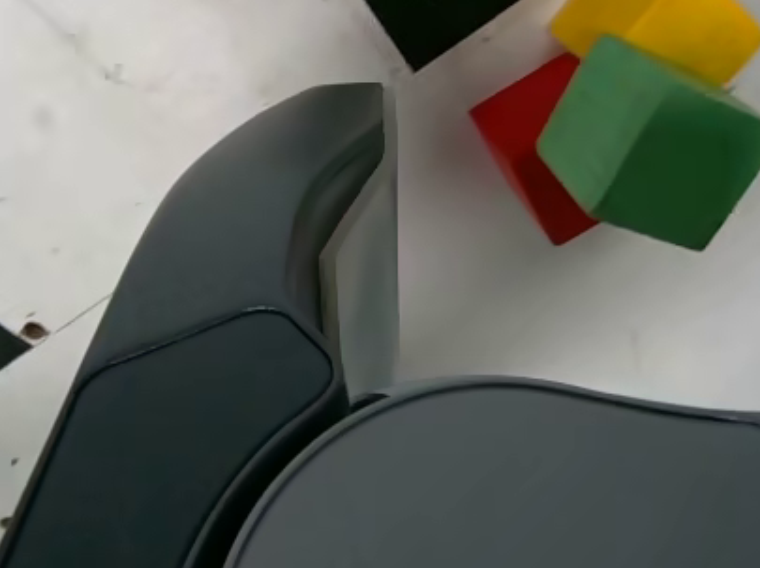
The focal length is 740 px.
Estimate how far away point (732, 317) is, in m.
0.328
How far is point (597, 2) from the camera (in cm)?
22.8
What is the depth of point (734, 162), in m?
0.189
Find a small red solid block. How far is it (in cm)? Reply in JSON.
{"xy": [511, 119], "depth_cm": 24.1}
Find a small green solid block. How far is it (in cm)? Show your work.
Location: (652, 147)
Edge pixels: (608, 222), (694, 79)
Apparent size = √((694 - 608)² + (222 - 79)²) = 167 px
Real size ≈ 4.2 cm
Distance = focal length × real size / apparent size = 740 × 4.2 / 167 = 18.6 cm
